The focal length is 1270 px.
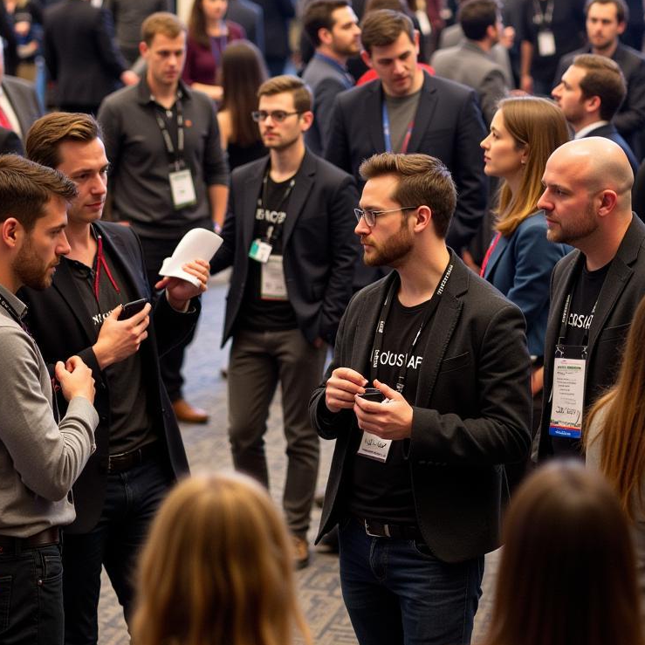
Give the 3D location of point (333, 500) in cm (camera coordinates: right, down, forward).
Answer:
(2, 39, 279)

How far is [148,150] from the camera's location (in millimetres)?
5342

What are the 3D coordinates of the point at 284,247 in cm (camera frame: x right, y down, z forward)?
(-14, -26, 445)

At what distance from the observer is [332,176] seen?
449 centimetres

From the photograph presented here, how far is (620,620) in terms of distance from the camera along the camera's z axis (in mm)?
1477

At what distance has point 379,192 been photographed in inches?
112

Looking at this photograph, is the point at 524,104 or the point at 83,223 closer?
the point at 83,223

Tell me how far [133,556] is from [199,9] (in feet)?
16.2

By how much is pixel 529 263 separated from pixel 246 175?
1.36 m

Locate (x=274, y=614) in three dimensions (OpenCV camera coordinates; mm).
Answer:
(-59, 358, 1566)

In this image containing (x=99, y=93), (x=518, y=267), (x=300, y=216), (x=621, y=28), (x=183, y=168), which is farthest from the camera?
(x=99, y=93)

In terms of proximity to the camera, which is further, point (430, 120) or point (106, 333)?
point (430, 120)

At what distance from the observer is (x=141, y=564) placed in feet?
5.26

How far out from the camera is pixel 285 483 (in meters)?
4.73

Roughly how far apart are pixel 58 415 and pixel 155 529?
133 centimetres

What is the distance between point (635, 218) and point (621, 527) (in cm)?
168

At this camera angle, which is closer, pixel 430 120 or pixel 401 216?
pixel 401 216

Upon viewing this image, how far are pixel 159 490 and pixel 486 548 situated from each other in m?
0.84

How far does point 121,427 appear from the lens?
119 inches

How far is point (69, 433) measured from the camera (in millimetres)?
2524

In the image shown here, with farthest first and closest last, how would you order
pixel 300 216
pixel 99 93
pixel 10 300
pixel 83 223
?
pixel 99 93, pixel 300 216, pixel 83 223, pixel 10 300

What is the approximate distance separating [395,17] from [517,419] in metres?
2.54

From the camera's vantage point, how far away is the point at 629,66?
262 inches
